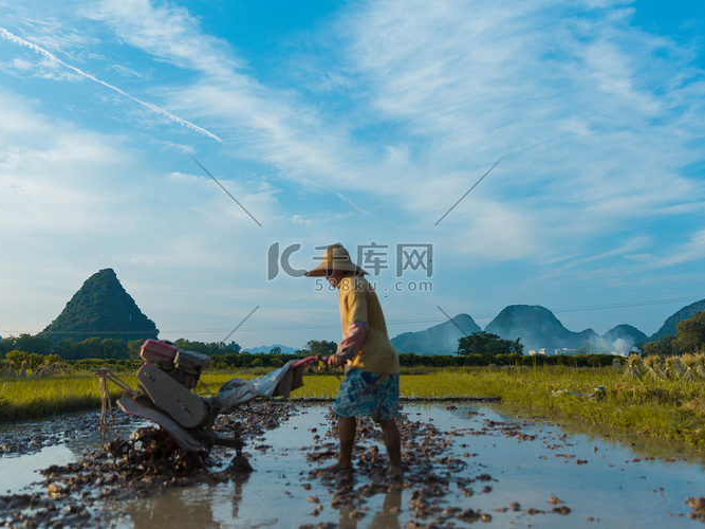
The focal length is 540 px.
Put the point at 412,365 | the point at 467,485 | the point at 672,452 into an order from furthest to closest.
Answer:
the point at 412,365
the point at 672,452
the point at 467,485

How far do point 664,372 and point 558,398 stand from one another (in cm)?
323

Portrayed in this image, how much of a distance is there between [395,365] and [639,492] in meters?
2.14

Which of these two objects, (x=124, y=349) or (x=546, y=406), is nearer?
(x=546, y=406)

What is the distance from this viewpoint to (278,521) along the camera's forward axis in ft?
11.9

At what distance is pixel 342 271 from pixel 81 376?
1953cm

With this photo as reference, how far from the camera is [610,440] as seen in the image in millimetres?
6574

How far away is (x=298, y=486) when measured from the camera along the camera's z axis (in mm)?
4534

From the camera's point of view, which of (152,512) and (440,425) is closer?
(152,512)

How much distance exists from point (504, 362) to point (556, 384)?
21.8 m

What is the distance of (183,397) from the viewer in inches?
195

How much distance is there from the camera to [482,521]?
141 inches

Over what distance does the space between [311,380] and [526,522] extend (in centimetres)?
1533

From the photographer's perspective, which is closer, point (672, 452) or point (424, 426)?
point (672, 452)

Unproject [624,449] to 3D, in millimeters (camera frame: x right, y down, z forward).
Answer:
(3013, 2051, 6002)

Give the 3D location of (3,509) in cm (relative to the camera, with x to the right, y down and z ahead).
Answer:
(-255, 179, 391)

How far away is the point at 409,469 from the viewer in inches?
198

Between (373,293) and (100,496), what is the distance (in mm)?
2753

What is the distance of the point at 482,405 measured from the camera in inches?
445

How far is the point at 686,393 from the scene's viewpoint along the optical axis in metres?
8.50

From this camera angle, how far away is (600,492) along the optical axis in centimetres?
426

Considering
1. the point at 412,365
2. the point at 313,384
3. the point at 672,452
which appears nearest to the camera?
the point at 672,452

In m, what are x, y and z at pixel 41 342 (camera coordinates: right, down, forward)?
(-39.49, 9.92, 68.08)
